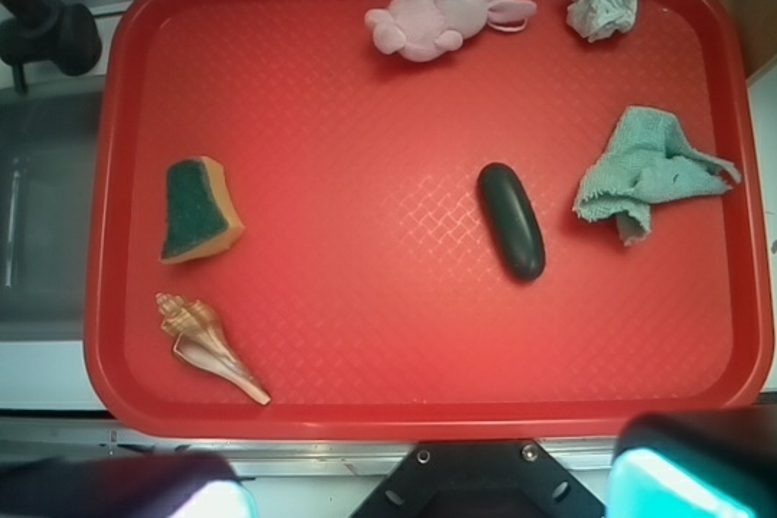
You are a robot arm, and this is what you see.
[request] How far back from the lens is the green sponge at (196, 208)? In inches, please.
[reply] 11.6 in
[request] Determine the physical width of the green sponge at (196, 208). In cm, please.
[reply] 4.4 cm
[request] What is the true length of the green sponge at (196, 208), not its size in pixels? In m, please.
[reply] 0.064 m
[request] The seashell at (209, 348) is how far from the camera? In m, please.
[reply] 0.290 m
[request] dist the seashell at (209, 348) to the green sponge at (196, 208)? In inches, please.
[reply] 3.5 in
